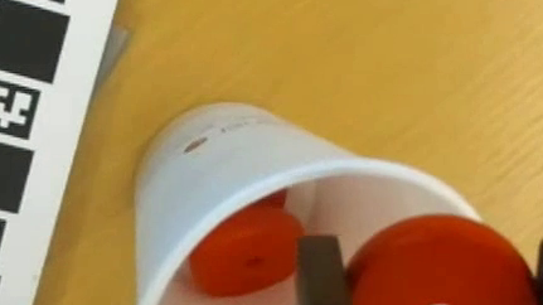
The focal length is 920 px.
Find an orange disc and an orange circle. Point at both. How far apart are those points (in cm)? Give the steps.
Orange disc: pixel (442, 282), depth ≈ 16.3 cm
Orange circle: pixel (241, 261), depth ≈ 28.3 cm
Difference in the image plane ≈ 4.1 cm
Depth difference = 28.3 - 16.3 = 12.0 cm
Total distance = √(difference in the image plane² + depth difference²) = √(4.1² + 12.0²) = 12.7 cm
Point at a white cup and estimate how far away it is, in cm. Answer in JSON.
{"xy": [229, 154], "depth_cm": 22.5}
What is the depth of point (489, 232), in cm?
16.4
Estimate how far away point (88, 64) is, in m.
0.259
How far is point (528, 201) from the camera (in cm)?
33.9
